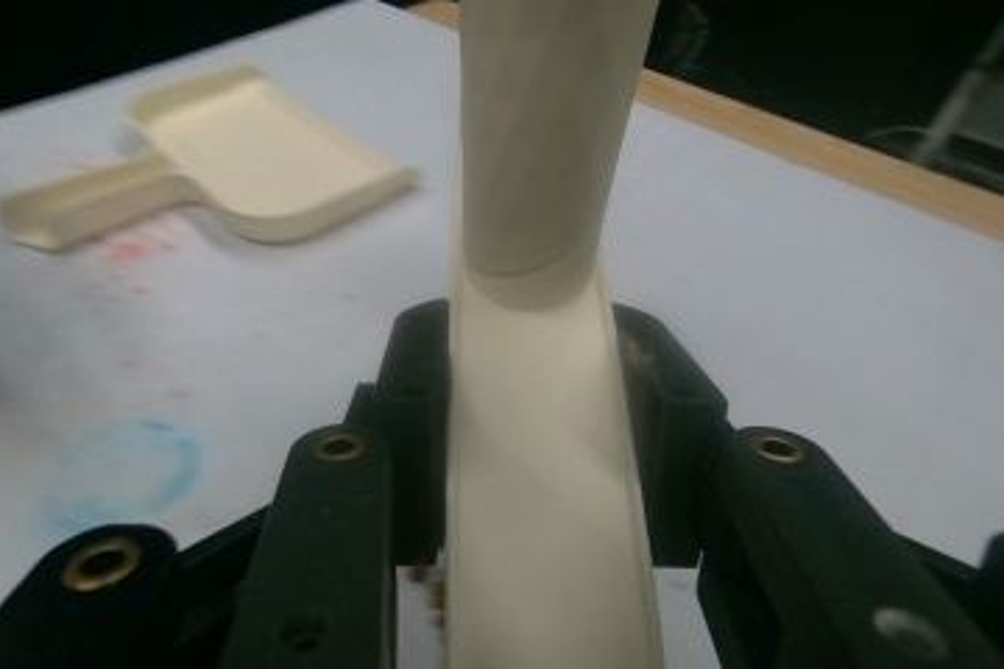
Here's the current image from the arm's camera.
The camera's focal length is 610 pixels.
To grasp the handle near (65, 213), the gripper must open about 2.9 centimetres.
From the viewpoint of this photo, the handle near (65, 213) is 28.6 centimetres away.
